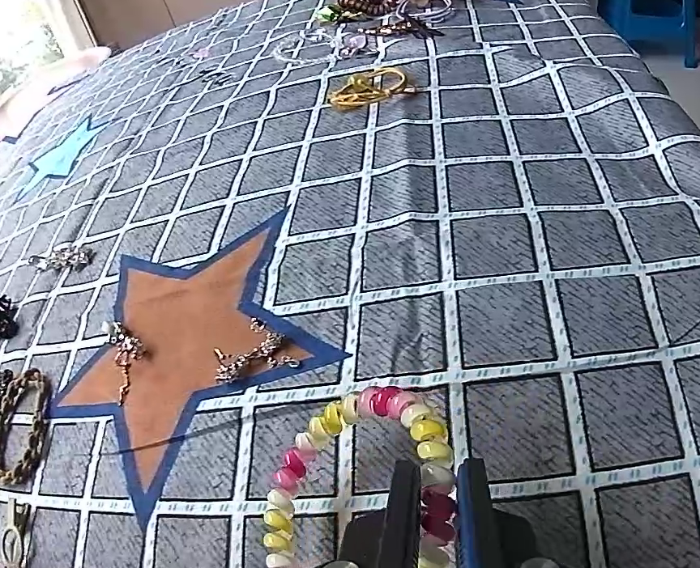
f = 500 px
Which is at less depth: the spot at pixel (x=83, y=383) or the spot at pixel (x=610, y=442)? The spot at pixel (x=610, y=442)
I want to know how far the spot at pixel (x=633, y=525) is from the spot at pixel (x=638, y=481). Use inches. 0.6 inches
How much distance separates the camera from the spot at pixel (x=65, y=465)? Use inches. 7.7 inches
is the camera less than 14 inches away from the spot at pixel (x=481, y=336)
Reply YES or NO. YES
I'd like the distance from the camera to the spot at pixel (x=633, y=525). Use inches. 4.8 inches
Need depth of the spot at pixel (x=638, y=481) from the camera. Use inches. 5.1 inches
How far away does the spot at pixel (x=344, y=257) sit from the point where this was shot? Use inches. 8.8 inches
